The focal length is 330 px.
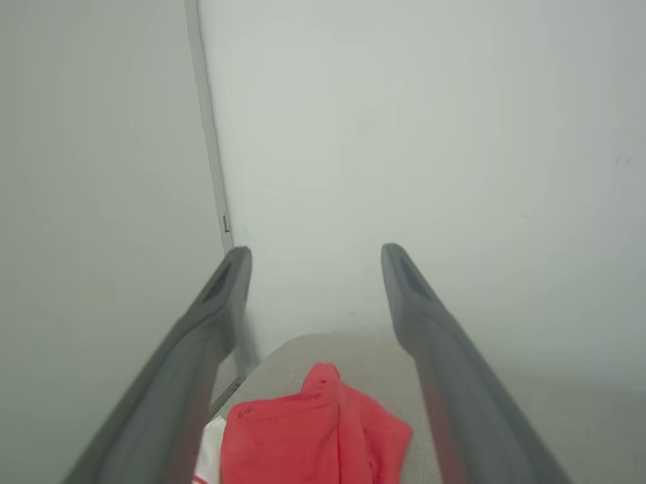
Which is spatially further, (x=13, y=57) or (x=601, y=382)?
(x=601, y=382)

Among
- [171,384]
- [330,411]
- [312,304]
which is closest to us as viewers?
[171,384]

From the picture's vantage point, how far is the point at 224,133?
2.206 feet

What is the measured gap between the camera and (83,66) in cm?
43.0

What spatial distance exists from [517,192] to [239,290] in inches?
19.90

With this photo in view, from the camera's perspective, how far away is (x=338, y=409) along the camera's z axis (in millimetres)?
300

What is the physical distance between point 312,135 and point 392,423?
466 millimetres

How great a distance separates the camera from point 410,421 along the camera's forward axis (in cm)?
34.3

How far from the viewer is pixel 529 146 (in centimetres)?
45.3

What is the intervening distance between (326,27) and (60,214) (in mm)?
479

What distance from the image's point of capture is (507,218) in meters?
0.495

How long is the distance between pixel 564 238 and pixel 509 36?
0.298m

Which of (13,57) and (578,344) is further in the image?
(578,344)

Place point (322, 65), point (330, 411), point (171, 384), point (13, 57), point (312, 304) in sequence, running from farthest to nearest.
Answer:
point (312, 304)
point (322, 65)
point (13, 57)
point (330, 411)
point (171, 384)

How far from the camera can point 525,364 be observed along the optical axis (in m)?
0.553

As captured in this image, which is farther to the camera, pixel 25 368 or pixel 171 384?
pixel 25 368

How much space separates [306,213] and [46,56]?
441 millimetres

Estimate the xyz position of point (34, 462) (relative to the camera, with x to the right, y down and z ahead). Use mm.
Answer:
(-380, 292, 421)

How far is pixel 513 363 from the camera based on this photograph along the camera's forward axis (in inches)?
22.10

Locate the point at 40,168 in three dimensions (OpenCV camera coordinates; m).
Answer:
(-0.352, -0.091, 0.399)

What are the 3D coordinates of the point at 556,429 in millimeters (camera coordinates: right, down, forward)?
(237, 192, 322)

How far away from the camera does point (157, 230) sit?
1.856ft

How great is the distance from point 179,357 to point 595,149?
1.809 ft
